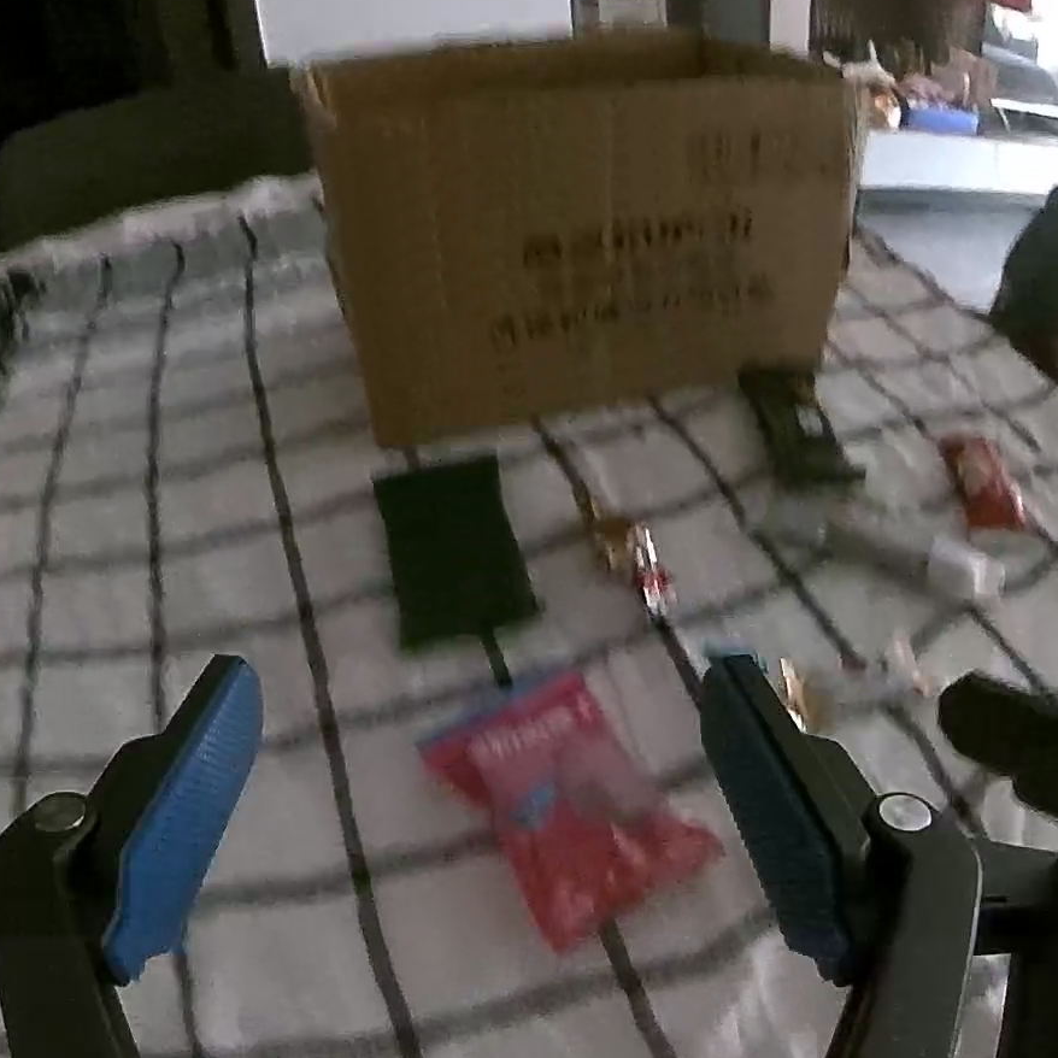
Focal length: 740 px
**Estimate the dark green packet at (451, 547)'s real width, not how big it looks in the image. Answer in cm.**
~5 cm

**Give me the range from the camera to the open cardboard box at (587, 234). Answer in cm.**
~27 cm

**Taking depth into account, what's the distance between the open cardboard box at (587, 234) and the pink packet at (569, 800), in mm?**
~202 mm

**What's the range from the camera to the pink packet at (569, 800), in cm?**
~19 cm

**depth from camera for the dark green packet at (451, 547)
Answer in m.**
~0.27 m

